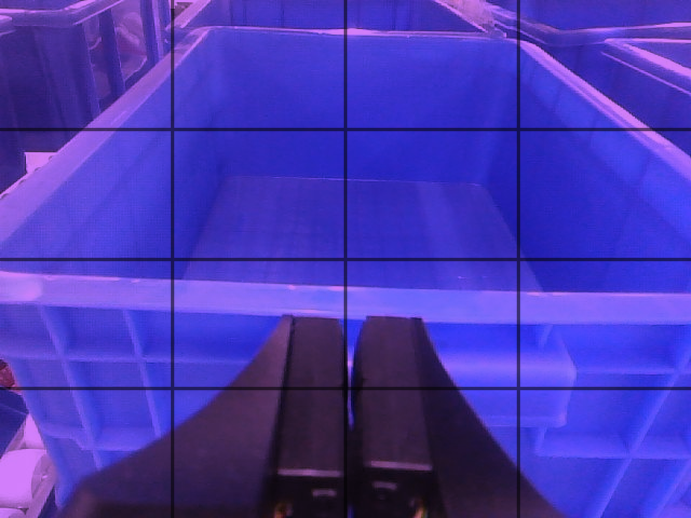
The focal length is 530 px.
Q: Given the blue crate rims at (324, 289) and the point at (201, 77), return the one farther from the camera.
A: the point at (201, 77)
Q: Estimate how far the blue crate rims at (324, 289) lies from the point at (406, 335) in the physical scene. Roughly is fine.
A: approximately 0.08 m
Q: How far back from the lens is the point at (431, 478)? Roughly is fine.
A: approximately 0.07 m
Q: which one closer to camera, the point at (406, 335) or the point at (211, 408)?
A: the point at (211, 408)
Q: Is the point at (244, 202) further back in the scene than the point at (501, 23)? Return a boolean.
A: false
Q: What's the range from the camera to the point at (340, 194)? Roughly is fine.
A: approximately 0.57 m
